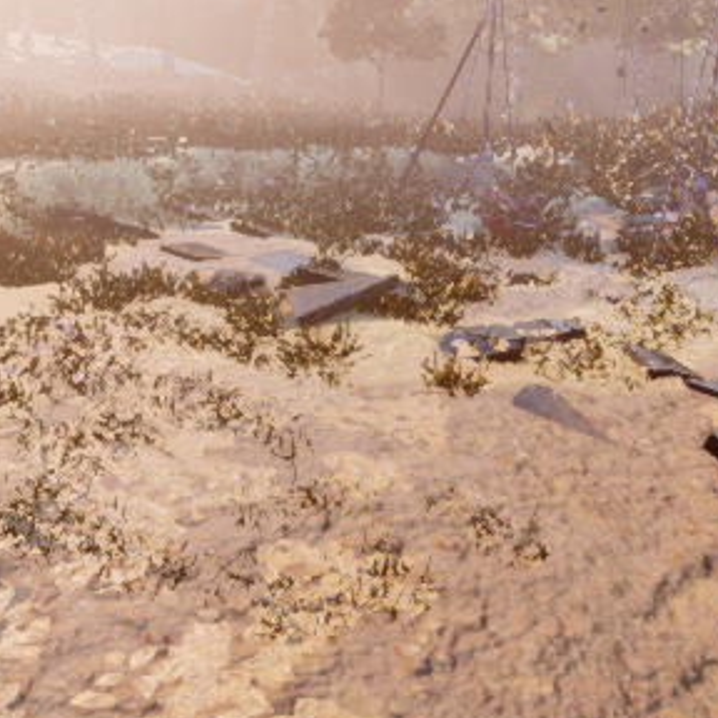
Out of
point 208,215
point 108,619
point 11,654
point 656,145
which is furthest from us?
point 656,145

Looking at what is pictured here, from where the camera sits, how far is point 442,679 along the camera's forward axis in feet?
14.1

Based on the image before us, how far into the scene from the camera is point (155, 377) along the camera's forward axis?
8.46 meters

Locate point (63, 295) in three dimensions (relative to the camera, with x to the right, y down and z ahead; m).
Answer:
(-4.04, -0.88, 11.54)

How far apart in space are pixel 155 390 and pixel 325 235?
922 centimetres

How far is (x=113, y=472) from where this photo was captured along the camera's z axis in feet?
21.3

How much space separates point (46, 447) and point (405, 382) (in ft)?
13.7

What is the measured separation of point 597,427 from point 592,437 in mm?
282

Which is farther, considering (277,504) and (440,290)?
(440,290)

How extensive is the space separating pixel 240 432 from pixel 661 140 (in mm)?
27665

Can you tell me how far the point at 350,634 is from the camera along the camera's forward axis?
4667 mm

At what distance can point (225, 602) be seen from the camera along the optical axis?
4913mm

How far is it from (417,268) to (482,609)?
9.62m

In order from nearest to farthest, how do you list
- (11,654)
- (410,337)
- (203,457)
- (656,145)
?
(11,654)
(203,457)
(410,337)
(656,145)

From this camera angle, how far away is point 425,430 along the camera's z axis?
26.5ft

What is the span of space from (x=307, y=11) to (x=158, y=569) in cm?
6437

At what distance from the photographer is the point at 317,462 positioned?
671 cm

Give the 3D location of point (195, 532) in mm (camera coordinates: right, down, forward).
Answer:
(-1111, 1211, 5718)

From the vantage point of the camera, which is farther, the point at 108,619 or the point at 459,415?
the point at 459,415

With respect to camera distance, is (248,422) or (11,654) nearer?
(11,654)

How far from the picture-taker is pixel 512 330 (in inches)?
447

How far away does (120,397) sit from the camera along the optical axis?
25.9ft

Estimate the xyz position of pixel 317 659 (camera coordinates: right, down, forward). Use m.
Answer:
(-0.21, 1.67, 4.47)
